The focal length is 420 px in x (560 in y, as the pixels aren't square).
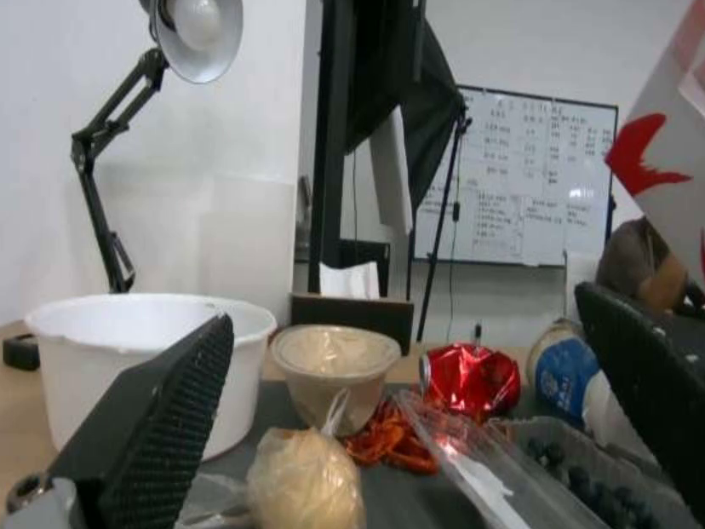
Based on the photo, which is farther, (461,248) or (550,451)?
(461,248)

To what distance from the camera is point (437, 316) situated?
9.938 ft

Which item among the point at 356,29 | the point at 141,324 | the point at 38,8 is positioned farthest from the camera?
the point at 356,29

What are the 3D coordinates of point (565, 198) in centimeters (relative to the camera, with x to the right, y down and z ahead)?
(148.6, -34.1, 281.5)

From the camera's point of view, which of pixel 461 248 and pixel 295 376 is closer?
pixel 295 376

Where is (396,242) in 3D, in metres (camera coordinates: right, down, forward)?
(0.305, -0.111, 2.815)

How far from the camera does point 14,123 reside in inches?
28.39

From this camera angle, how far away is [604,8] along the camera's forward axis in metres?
2.758

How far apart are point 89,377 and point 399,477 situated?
0.265 metres

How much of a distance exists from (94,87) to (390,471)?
70.9 cm

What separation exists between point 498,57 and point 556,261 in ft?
3.709

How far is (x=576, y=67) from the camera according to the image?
276.7 cm

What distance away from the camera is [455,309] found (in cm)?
305.8

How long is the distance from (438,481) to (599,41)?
3174 mm

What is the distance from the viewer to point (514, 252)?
110.41 inches

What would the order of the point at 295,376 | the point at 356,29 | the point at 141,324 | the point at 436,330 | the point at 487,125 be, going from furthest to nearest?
the point at 436,330 > the point at 487,125 > the point at 356,29 > the point at 141,324 > the point at 295,376

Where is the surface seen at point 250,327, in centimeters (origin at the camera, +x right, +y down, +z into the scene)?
(-11.8, 5.6, 48.7)

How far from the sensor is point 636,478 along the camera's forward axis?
0.339 meters

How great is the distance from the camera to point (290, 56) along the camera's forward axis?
78.4cm

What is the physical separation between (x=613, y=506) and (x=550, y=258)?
2.797 m

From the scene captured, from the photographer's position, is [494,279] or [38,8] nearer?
[38,8]

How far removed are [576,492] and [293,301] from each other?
1.556ft

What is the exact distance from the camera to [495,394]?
52.3cm
